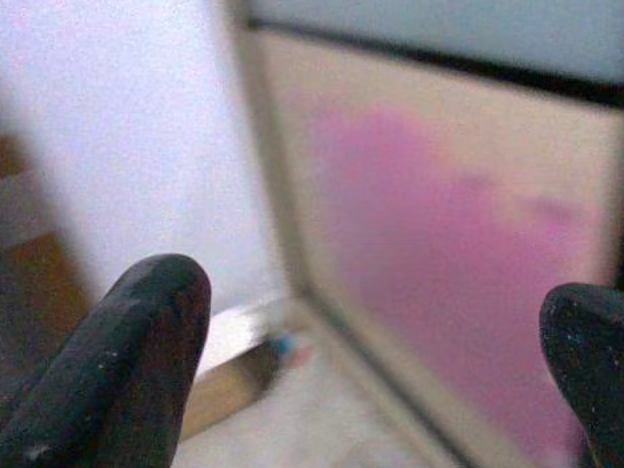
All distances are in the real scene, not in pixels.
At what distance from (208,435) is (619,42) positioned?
950 mm

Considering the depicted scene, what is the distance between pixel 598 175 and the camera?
1.309 ft

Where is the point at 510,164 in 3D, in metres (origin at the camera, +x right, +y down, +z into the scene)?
(0.176, -0.062, 0.477)

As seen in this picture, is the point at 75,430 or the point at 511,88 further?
the point at 511,88

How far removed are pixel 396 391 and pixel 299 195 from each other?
384mm

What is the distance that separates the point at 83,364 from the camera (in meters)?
0.066

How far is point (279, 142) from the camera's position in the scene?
38.08 inches

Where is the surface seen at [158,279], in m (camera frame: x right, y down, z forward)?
(-0.024, 0.007, 0.085)

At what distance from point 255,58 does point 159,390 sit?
916 millimetres

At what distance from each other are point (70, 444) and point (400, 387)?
2.937ft

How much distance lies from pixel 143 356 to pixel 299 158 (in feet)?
2.814

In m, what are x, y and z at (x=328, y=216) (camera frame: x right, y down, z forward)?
(0.029, -0.028, 0.899)

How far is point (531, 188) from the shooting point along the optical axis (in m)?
0.464

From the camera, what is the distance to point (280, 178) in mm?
1032

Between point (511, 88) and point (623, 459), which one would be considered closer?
point (623, 459)

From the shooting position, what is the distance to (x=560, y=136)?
42.0 centimetres

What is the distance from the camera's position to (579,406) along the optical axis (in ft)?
0.286

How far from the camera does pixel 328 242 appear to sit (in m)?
0.939

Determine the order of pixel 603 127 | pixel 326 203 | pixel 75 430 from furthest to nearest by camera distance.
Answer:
pixel 326 203, pixel 603 127, pixel 75 430

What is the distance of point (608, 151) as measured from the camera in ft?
1.262

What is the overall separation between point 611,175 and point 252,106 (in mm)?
722

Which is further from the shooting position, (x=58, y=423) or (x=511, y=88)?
(x=511, y=88)

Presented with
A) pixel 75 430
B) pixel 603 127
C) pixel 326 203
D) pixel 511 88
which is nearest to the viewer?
pixel 75 430
